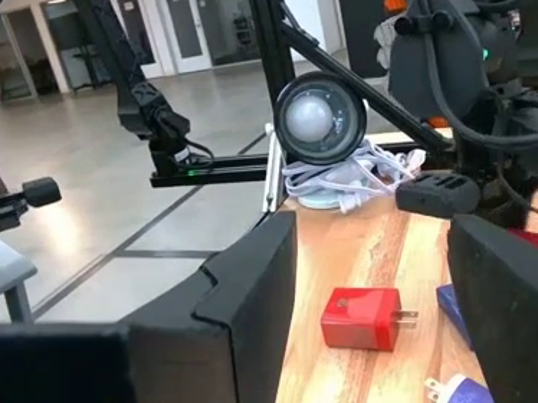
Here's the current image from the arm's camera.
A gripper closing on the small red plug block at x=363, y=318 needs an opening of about 4.7cm.
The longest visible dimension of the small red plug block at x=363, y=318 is 8.0cm.
